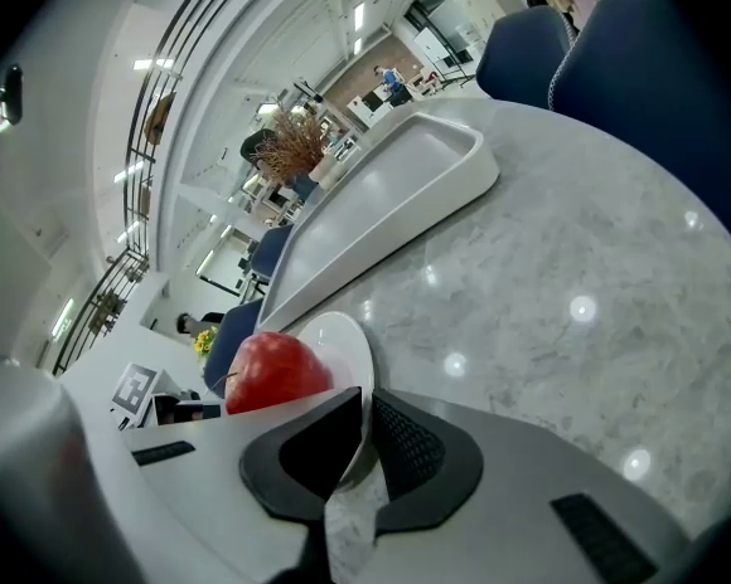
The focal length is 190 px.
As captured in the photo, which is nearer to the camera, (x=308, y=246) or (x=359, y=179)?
(x=359, y=179)

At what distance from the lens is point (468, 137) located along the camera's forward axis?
0.114 meters

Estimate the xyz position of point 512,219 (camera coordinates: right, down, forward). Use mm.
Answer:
(86, -43, 92)

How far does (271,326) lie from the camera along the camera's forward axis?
0.261 metres

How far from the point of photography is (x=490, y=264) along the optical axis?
0.092 meters

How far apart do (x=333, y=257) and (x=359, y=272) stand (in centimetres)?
7.3

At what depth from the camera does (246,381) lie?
0.114 meters

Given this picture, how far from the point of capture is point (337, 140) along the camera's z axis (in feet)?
6.577

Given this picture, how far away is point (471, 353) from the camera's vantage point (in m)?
0.081

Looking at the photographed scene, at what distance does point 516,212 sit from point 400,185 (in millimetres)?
129

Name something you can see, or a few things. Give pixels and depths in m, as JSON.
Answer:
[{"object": "apple", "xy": [274, 369], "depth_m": 0.120}, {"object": "plate", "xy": [339, 348], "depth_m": 0.147}]

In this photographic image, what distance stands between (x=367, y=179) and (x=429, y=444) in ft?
1.034

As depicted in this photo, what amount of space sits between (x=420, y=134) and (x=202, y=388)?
9.025ft

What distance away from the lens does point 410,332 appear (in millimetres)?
113

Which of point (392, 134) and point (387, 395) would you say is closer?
point (387, 395)

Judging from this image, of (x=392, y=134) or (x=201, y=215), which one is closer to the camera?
(x=392, y=134)

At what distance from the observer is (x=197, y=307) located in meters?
3.886

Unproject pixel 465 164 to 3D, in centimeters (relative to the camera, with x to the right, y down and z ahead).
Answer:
(6.1, -7.9, 9.7)
